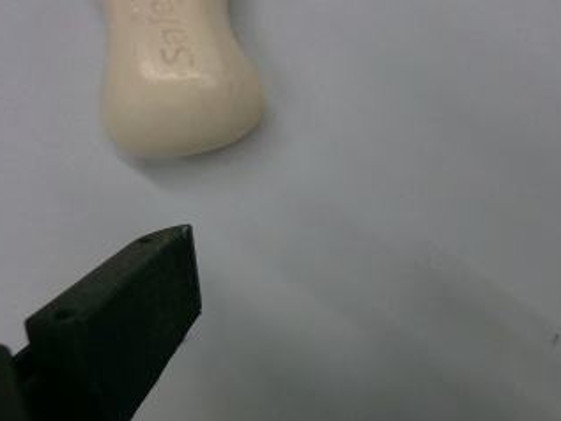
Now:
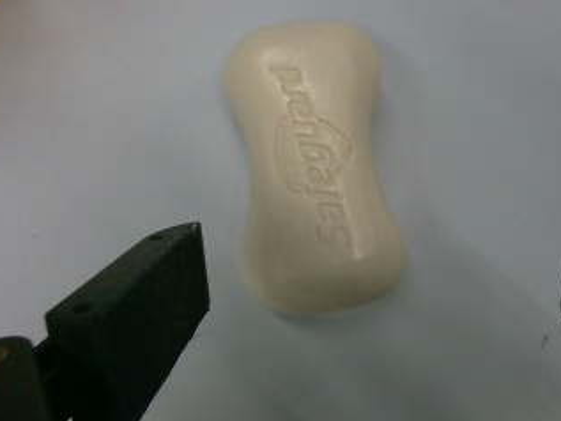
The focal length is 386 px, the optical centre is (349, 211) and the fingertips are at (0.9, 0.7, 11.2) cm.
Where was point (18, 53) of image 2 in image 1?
out of view
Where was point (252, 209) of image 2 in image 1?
[106, 56]
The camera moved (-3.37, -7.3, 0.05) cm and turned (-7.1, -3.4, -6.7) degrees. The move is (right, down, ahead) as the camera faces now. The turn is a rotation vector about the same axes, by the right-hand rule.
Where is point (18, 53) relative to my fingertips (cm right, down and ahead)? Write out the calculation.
Same point in image 1: out of view, so can't triangulate
Depth ≈ 14.3 cm
Right of the camera = (x − centre x) × depth / focal length = (18 − 349) × 14.3 / 386 = -12.3 cm
Down from the camera = (y − centre y) × depth / focal length = (53 − 211) × 14.3 / 386 = -5.9 cm
From the fingertips = (right, down, depth) − fingertips = (-12.3, -5.9, 14.3) − (0.9, 0.7, 11.2) = (-13.2, -6.6, 3.1) cm
Would the fingertips close on that exact spot? no
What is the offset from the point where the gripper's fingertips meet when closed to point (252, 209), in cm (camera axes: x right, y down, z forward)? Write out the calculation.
Same point in image 1: (106, 56)
Lens distortion: small
With the camera's turn undone = (106, 56) rotated by (7.1, 3.4, 6.7) degrees = (145, -24)
Parallax in y = -24 − 209 = -233 px
Pixels from centre = -24 − 211 = -235 px
Depth = (focal length × move down − pixels from centre × move ahead) / parallax = (386 × (-7.3) − (-235) × 0.05) / (-233) = (-2817.8 − (-11.75)) / (-233) = -2806.05 / (-233) = 12.0 cm
Right of the camera = (x − centre x) × depth / focal length = (252 − 349) × 12.0 / 386 = -3.0 cm
Down from the camera = (y − centre y) × depth / focal length = (209 − 211) × 12.0 / 386 = -0.1 cm
From the fingertips = (right, down, depth) − fingertips = (-3.0, -0.1, 12.0) − (0.9, 0.7, 11.2) = (-3.9, -0.8, 0.8) cm
Would the fingertips close on that exact spot? maybe
